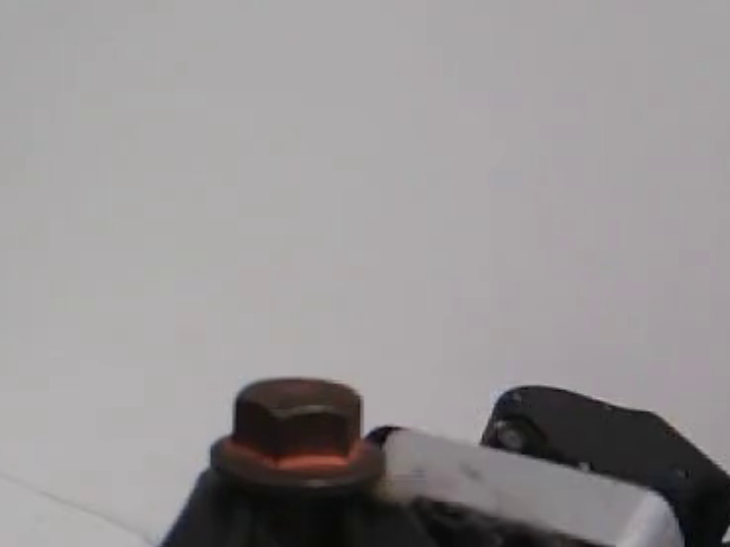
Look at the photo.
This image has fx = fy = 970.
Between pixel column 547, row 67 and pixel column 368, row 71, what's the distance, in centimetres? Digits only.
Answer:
10.5
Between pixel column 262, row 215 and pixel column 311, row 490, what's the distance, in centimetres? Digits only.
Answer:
54.8
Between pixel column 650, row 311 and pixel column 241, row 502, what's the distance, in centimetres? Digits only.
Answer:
53.8
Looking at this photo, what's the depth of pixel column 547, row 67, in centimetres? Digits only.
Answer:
57.4
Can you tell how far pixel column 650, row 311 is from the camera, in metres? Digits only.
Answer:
0.610
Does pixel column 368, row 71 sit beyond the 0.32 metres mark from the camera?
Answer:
yes
